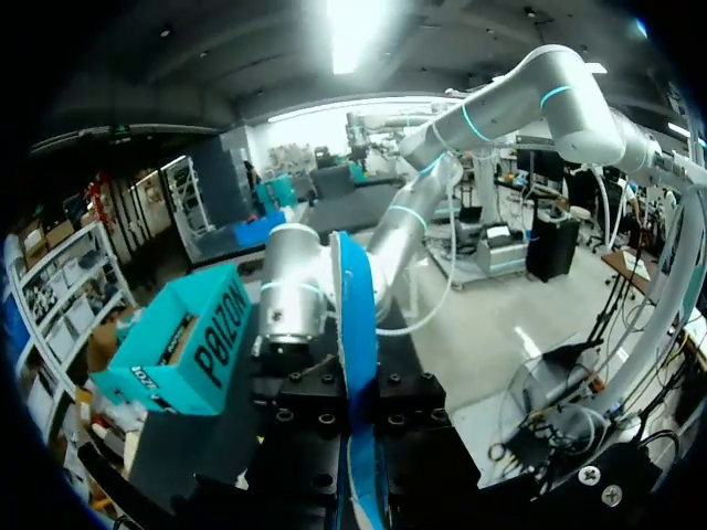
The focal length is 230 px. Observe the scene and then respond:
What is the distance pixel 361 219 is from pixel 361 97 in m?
4.366

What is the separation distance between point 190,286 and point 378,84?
5178 millimetres

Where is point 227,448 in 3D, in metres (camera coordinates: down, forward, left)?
(0.326, 0.282, 0.245)

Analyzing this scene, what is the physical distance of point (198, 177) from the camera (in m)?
1.429

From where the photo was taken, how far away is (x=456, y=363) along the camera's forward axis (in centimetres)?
118.1

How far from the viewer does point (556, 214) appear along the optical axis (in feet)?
4.637

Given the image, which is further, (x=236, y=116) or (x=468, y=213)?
(x=236, y=116)

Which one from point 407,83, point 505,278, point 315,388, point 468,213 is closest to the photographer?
point 315,388

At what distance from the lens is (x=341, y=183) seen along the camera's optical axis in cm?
212.7

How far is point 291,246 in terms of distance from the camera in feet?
1.193

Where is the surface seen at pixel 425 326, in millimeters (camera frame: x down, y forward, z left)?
(368, 1501, -439)

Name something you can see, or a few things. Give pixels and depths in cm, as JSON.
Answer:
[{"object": "insole", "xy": [354, 332], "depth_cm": 9.1}]

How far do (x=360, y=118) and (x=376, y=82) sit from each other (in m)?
4.084

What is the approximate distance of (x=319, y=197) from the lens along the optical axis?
212.8cm

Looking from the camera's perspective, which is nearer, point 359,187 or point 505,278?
point 505,278

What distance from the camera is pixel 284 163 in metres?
4.908

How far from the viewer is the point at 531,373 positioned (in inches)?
27.42

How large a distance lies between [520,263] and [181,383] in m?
2.248
